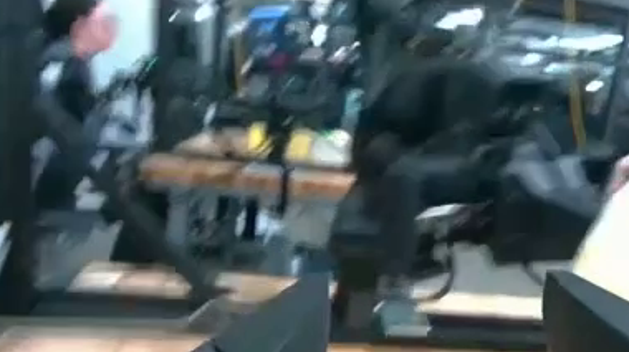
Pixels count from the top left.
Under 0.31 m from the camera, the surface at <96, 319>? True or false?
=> false
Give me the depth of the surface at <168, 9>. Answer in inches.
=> 84.9 in
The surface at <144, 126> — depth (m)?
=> 1.919 m
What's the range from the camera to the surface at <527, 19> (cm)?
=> 414.3 cm
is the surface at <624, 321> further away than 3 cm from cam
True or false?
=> true
